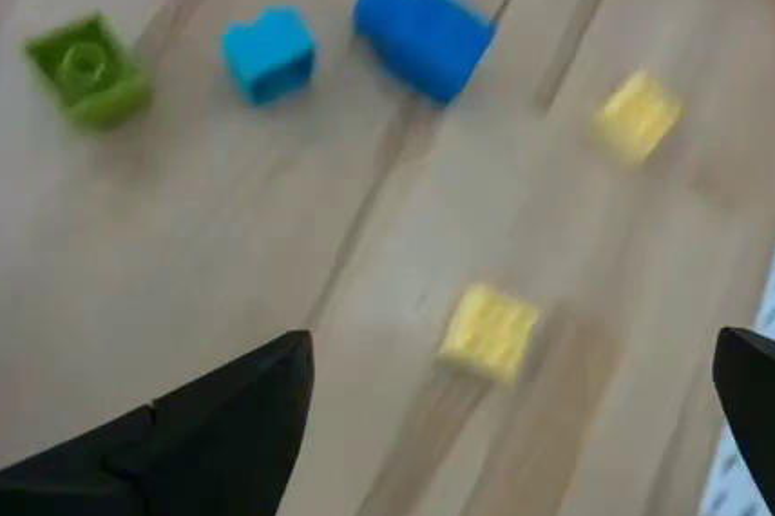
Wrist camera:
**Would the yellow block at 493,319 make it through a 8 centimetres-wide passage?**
Yep

